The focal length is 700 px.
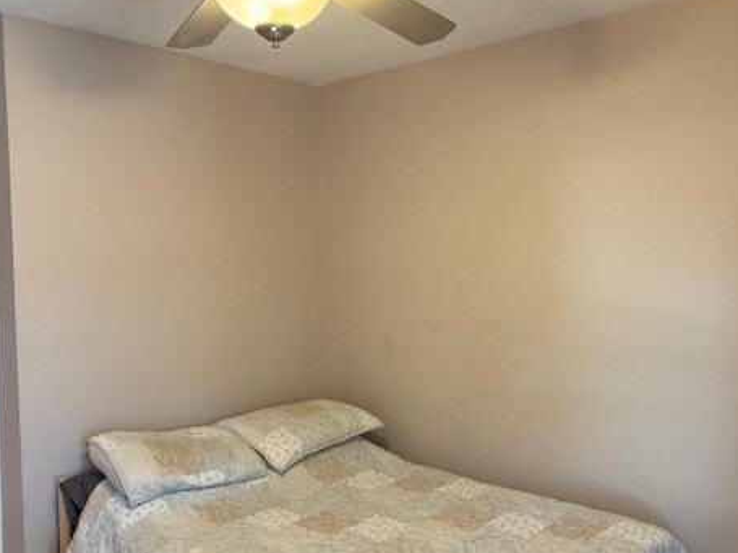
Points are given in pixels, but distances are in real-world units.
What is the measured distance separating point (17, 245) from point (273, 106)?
1.39 meters

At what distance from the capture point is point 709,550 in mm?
2404

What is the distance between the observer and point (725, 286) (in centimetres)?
236

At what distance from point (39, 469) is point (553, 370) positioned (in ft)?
6.61

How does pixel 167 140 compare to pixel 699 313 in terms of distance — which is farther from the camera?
pixel 167 140

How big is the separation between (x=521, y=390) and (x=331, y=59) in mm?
1684

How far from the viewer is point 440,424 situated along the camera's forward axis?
3.19m

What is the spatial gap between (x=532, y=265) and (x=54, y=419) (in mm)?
1960

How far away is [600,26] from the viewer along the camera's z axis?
264 cm

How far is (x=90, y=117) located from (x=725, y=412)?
2.62m

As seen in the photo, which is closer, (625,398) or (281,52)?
(625,398)

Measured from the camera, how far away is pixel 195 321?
3.13 metres

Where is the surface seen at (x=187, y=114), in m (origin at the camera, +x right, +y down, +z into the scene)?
(-0.79, -0.71, 3.11)

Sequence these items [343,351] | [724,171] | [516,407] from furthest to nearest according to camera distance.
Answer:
[343,351], [516,407], [724,171]

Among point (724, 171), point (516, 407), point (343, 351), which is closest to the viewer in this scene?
point (724, 171)

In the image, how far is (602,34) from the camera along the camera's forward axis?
2.64 metres

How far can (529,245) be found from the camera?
112 inches

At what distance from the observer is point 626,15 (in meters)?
2.57

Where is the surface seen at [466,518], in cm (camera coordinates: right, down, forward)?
(34, 84, 240)

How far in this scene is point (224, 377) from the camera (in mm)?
3238

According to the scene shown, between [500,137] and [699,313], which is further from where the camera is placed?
[500,137]

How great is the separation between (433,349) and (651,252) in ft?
3.59

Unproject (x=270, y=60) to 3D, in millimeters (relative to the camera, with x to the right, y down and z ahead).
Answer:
(-446, -977, 3214)
